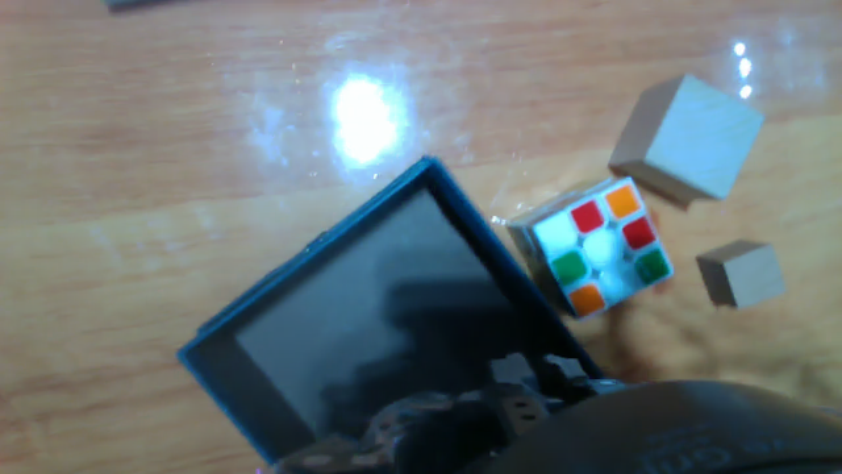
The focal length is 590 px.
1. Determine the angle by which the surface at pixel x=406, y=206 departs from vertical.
89 deg
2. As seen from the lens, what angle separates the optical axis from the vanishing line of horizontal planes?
85 deg
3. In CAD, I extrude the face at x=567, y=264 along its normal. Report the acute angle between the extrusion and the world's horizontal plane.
88 deg
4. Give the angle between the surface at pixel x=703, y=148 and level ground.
2 deg
